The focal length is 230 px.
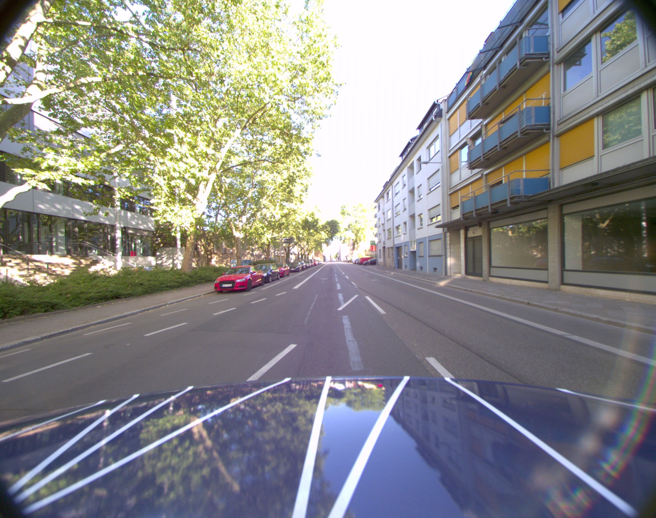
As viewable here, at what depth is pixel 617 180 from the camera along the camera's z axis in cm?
631

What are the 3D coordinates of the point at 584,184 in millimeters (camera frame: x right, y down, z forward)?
(7781, -2363, 7020)

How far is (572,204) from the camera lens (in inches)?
329

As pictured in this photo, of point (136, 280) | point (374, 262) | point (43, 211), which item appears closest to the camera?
point (136, 280)

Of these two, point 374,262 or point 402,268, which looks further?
point 374,262

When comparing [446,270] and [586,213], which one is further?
[446,270]

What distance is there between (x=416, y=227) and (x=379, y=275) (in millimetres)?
6422

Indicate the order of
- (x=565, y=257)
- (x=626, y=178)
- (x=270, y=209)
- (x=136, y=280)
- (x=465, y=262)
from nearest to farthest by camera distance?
(x=626, y=178) < (x=565, y=257) < (x=136, y=280) < (x=465, y=262) < (x=270, y=209)

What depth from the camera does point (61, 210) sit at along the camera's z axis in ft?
60.2

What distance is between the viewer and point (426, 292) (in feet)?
37.0

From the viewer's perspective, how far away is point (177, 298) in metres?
10.9

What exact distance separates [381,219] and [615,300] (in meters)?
34.7

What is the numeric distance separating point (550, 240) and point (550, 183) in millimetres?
2226

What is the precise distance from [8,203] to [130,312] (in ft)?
14.4

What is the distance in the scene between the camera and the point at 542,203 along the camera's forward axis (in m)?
9.09

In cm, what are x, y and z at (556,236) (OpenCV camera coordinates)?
(879, -99, 890)

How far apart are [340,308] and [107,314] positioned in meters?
7.99

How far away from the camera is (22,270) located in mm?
12002

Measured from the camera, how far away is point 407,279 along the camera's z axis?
1801cm

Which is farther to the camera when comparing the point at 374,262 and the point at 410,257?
the point at 374,262

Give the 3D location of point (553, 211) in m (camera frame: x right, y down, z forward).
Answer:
(8.73, -1.94, 8.98)

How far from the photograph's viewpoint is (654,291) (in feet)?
20.6

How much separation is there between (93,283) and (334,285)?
444 inches
